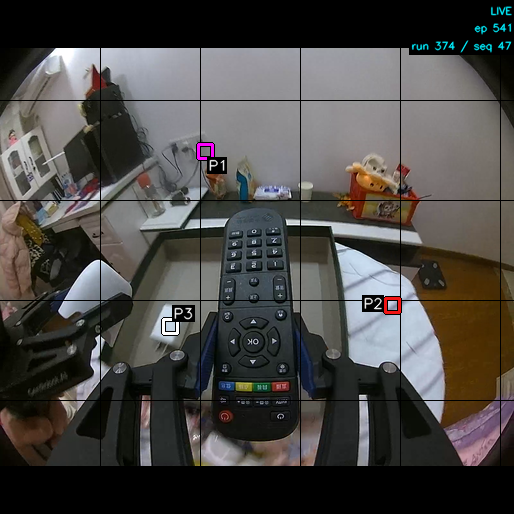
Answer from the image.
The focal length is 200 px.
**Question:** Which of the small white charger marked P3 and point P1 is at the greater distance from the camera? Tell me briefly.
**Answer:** That would be point P1.

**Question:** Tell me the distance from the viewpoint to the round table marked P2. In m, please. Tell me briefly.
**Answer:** I'd estimate 0.219 m.

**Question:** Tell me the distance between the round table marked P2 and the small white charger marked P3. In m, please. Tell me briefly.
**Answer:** It's about 0.294 m.

